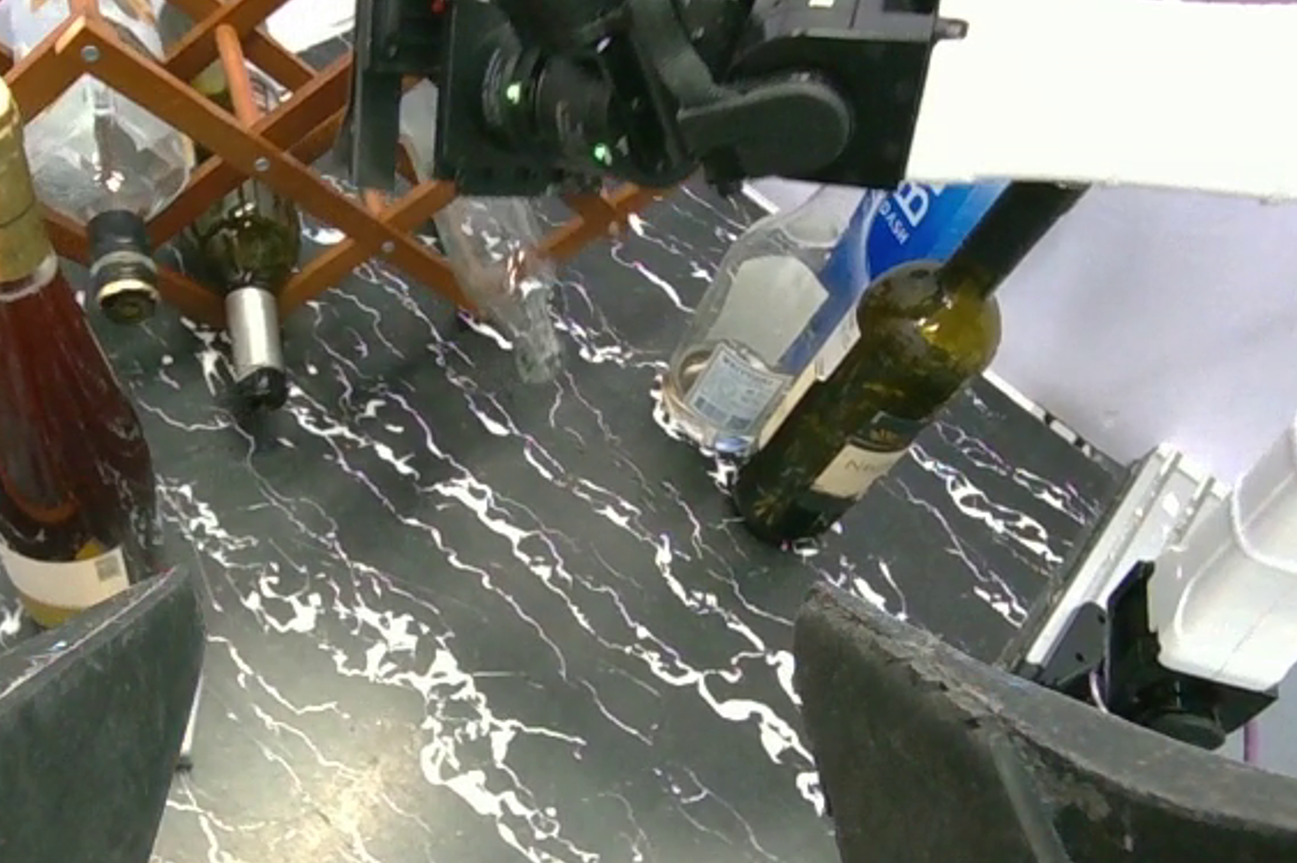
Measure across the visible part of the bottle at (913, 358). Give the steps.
True size ≈ 6.7 cm
Endpoints: (859, 305), (952, 395)
Size in the image = √((952 − 859)² + (395 − 305)²) = 129 px
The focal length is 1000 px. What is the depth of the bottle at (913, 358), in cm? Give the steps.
Depth = focal length × true size ÷ size in the image = 1000 × 6.7 ÷ 129 = 51.9 cm
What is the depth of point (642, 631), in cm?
59.9
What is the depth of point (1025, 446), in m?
0.754
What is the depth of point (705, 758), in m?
0.565
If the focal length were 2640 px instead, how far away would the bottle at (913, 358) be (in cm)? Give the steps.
Depth = focal length × true size ÷ size in the image = 2640 × 6.7 ÷ 129 = 137.1 cm
